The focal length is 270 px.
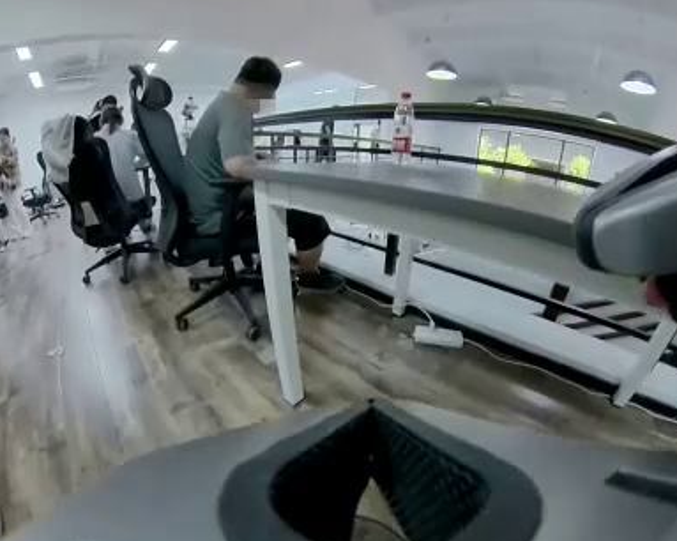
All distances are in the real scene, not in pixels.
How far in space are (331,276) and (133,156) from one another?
1.775m

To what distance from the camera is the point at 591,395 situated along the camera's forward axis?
2.616 ft

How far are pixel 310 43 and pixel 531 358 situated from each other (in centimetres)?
501.7

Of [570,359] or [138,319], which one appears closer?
[570,359]

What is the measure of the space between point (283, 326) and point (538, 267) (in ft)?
2.094

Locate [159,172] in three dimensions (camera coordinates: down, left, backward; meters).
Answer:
(-0.402, 0.742, -0.980)

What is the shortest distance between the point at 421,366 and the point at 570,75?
6.642 metres

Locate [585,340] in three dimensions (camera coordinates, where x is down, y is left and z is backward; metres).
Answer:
(0.349, -1.210, -0.980)

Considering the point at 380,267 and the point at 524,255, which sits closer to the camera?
the point at 524,255

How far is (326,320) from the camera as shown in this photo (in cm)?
135.9

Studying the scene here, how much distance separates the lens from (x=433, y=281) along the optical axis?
5.044 feet

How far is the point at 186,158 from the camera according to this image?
1040 millimetres

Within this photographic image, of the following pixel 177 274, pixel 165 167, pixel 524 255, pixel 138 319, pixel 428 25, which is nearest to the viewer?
pixel 524 255

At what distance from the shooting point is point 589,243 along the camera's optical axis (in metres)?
0.073

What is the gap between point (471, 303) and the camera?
1317mm

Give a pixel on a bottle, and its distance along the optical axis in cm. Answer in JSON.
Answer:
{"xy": [405, 126], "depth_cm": 78.1}

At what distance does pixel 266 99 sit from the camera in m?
1.055

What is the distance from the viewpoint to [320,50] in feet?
12.294
